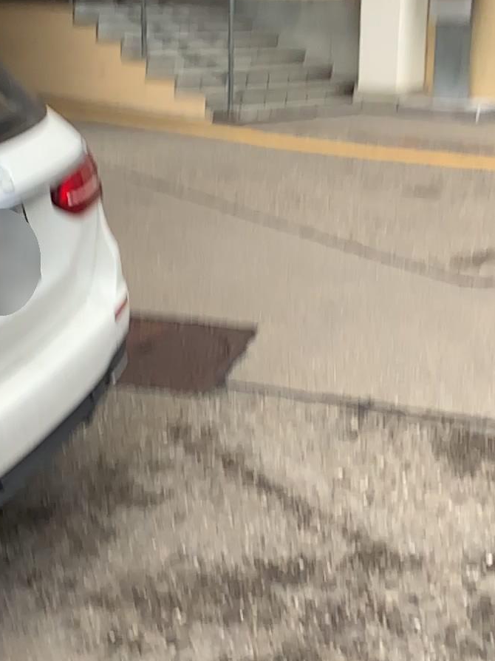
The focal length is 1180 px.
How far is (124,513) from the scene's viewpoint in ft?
10.2

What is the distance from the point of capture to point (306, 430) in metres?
3.60

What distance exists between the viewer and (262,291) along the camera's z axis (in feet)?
15.3

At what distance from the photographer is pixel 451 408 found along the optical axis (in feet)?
12.4

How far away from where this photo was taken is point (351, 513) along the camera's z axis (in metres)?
3.12

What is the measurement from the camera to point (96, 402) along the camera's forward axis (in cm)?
358

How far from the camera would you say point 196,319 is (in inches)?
175

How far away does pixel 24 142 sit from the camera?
260 centimetres
